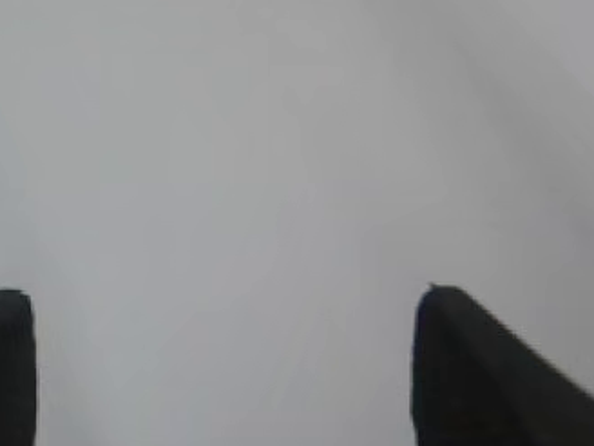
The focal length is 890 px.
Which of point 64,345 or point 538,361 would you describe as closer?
point 538,361

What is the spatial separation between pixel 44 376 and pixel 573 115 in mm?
248

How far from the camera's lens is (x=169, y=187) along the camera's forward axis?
1.229ft

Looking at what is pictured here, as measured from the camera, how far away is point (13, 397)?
4.22 inches

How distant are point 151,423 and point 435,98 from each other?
18.5cm

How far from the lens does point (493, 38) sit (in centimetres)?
41.7

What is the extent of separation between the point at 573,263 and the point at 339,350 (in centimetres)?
10.1

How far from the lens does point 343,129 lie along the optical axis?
39.1cm

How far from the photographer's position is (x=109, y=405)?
1.105ft

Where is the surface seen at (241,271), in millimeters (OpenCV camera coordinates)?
(-22, 19, 362)

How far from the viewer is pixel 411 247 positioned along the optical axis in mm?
371

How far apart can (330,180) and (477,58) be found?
0.09 metres

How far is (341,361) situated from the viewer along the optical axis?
0.35 m

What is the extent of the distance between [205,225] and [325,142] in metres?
0.07

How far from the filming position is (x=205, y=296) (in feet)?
1.17

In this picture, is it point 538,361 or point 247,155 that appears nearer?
point 538,361

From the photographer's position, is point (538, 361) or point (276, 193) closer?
point (538, 361)

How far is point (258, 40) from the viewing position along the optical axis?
40.9 centimetres

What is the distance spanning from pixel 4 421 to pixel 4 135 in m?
0.30

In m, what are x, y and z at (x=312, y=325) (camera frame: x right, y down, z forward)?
(0.006, 0.039, 0.355)

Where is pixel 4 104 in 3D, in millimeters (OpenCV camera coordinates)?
(-131, -52, 386)
